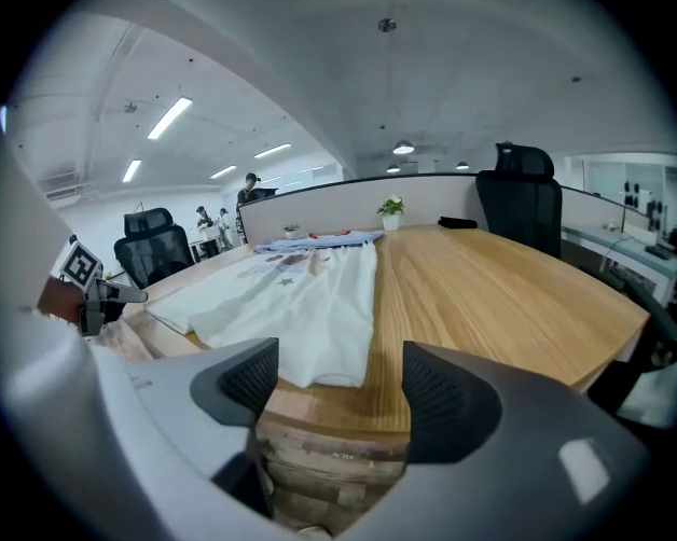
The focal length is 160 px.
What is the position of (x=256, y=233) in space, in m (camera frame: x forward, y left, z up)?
(0.947, 0.518, 0.230)

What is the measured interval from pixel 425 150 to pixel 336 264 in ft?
23.209

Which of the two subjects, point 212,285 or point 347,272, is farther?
point 212,285

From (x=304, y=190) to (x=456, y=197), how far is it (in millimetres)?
768

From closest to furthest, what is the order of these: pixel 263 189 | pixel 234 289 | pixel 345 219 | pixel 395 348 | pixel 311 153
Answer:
pixel 395 348 → pixel 234 289 → pixel 345 219 → pixel 263 189 → pixel 311 153

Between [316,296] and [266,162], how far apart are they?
640.0 centimetres

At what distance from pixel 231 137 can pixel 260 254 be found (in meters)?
5.453

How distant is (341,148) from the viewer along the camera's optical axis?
327.2 centimetres

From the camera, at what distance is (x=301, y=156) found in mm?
4560

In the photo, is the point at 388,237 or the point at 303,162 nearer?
the point at 388,237

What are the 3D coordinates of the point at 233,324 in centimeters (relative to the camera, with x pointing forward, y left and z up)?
(19.4, 14.1, -7.4)

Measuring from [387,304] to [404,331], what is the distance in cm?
5.0

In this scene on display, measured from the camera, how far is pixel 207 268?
19.62 inches

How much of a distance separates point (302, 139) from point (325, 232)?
214.24 inches

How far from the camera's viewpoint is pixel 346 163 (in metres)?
4.075

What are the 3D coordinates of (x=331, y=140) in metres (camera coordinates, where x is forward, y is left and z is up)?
(2.536, 0.139, 2.415)

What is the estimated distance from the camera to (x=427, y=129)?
12.012ft

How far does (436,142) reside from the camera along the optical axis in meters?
4.440

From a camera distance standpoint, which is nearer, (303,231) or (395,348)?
(395,348)

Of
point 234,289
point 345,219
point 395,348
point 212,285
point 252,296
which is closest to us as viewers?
point 395,348

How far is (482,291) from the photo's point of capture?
0.176 metres

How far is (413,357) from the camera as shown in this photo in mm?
74

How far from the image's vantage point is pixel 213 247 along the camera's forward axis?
329.7 cm
